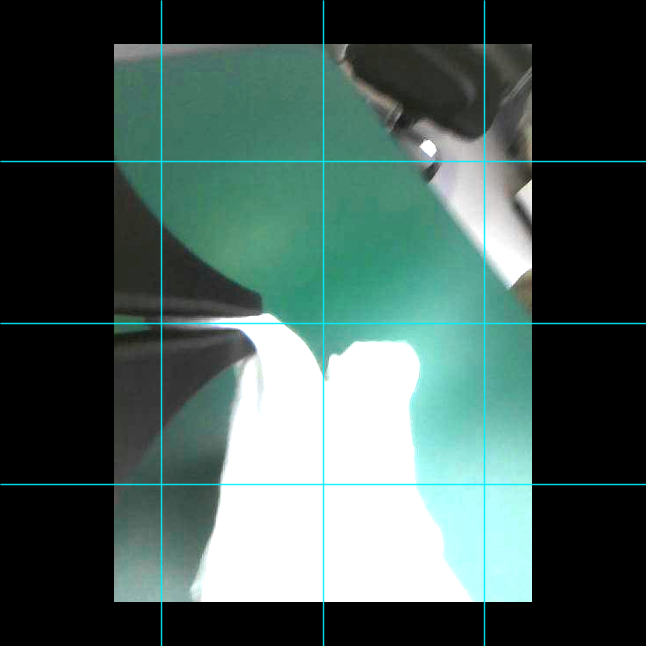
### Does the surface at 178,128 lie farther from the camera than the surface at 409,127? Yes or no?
no

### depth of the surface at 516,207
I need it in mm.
2103 millimetres

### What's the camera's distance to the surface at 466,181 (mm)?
2047 millimetres

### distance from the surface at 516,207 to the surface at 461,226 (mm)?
1685 millimetres

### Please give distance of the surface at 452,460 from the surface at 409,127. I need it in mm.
1723 millimetres

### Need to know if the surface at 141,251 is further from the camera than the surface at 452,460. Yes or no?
no

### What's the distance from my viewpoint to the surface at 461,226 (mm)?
613 millimetres

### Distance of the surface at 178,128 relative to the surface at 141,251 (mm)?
506 millimetres

